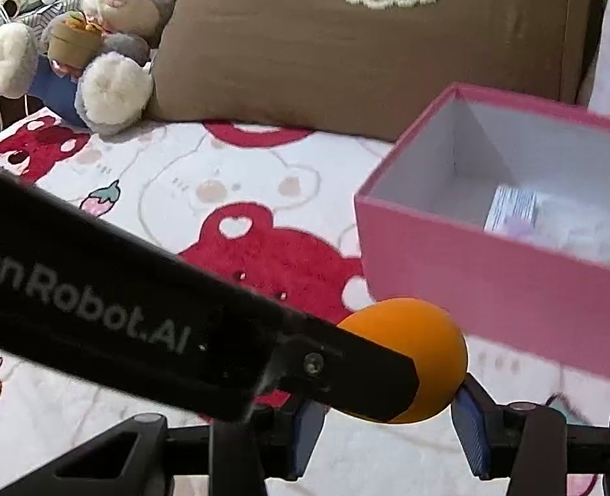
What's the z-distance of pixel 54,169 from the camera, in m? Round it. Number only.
0.70
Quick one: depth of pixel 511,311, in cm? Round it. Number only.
33
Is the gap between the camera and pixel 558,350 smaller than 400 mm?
Yes
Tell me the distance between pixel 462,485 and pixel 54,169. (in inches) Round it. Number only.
28
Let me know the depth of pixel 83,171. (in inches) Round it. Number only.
27
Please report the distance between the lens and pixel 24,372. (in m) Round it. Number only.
0.40
